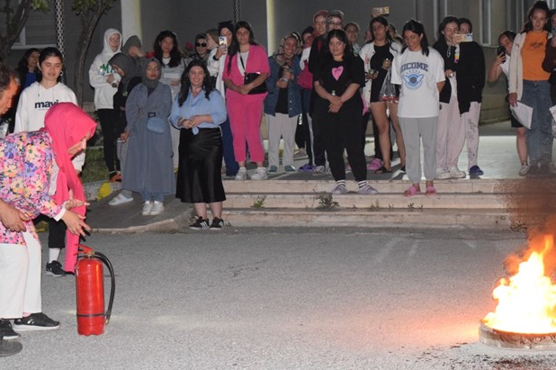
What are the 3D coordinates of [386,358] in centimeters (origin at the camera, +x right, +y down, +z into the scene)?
(67, 108, 630)

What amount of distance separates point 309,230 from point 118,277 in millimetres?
3071

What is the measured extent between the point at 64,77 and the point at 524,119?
5849 mm

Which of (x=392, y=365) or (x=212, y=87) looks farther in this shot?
(x=212, y=87)

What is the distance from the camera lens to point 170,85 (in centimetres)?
1352

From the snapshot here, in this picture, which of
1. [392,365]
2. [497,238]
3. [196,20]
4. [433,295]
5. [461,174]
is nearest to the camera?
[392,365]

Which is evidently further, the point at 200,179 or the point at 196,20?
the point at 196,20

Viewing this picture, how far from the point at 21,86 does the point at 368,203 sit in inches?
194

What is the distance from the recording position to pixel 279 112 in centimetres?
1405

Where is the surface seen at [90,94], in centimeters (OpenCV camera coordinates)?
(-403, -193, 2166)

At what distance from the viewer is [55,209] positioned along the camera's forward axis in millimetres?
6742

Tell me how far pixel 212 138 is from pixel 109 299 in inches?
166

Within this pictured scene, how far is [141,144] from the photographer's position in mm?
12413

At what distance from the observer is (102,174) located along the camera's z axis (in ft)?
49.3

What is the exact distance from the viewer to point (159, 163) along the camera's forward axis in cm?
1234

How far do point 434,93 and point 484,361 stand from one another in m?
6.28

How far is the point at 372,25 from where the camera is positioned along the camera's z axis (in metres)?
13.4

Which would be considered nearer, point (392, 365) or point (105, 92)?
point (392, 365)

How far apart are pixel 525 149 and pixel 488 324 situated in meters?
7.14

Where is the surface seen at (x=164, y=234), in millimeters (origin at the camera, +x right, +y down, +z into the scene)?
(-1331, 579, 11806)

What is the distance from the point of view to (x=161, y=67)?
42.7ft

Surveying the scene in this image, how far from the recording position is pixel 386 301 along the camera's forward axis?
26.1 feet

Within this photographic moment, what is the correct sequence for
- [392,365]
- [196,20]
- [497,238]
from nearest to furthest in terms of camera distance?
1. [392,365]
2. [497,238]
3. [196,20]
